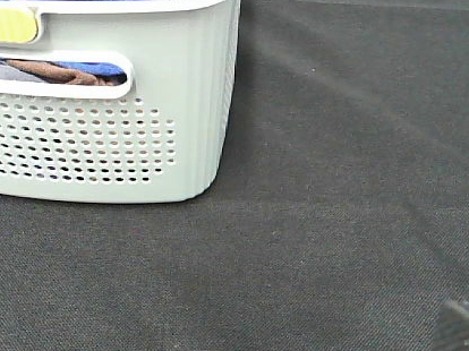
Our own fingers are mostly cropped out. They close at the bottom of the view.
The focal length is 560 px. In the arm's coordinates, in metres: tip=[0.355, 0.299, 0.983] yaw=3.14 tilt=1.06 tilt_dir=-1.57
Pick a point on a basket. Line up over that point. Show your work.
Basket: pixel (82, 131)
Going straight down, the gripper lands: below the image
Gap right in the image: about -0.088 m
Gap up in the image: about 0.234 m
Image right, in the arm's axes = (cos(yaw), sin(yaw)) = (cos(3.14), sin(3.14)) = (-1.000, 0.002)
Image up, in the arm's axes = (-sin(yaw), cos(yaw)) = (-0.002, -1.000)
Move = gap right * image right + gap up * image up = -0.088 * (-1.000, 0.002) + 0.234 * (-0.002, -1.000) = (0.088, -0.234) m
Goal = tip + move = (0.355, 0.299) + (0.088, -0.234) = (0.443, 0.065) m
Length of the move = sqrt(0.088^2 + (-0.234)^2) = 0.250 m
Lined up already (within 0.02 m)? 0.250 >= 0.02, so no
